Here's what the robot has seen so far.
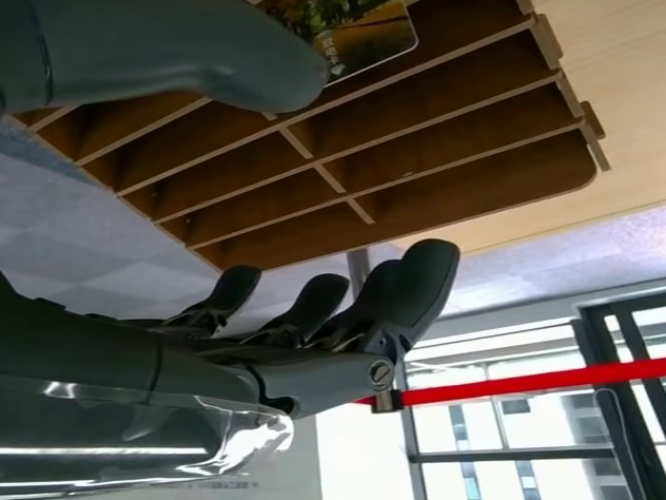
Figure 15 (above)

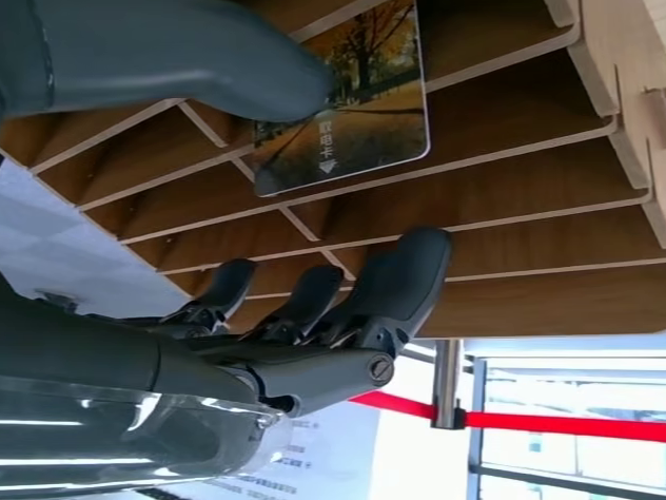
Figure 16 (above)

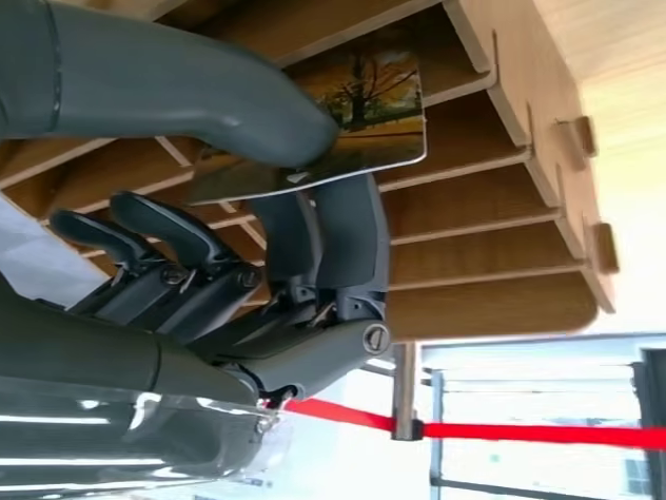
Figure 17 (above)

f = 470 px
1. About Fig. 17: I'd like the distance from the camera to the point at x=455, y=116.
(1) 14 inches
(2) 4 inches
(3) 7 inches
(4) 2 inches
(3) 7 inches
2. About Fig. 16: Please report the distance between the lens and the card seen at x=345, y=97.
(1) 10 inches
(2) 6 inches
(2) 6 inches
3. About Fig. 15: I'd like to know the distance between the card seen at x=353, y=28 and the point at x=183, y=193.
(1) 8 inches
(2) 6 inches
(2) 6 inches
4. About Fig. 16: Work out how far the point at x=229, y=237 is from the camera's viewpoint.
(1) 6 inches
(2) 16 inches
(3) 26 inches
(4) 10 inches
(4) 10 inches
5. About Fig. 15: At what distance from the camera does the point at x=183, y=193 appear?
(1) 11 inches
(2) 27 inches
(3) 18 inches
(1) 11 inches
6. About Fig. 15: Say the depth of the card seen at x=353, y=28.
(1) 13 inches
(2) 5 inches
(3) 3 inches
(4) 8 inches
(4) 8 inches
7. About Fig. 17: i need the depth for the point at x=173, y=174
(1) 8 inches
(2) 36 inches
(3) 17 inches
(1) 8 inches
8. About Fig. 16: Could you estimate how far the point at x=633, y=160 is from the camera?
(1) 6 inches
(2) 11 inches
(1) 6 inches
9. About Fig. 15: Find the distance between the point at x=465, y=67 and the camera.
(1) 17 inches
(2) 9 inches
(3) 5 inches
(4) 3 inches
(2) 9 inches
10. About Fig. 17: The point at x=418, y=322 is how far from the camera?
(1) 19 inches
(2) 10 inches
(2) 10 inches
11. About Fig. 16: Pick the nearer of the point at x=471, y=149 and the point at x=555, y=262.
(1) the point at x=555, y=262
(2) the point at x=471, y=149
(2) the point at x=471, y=149
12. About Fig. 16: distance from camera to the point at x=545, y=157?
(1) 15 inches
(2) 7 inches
(2) 7 inches
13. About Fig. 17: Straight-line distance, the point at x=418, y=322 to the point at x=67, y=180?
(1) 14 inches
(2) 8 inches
(2) 8 inches
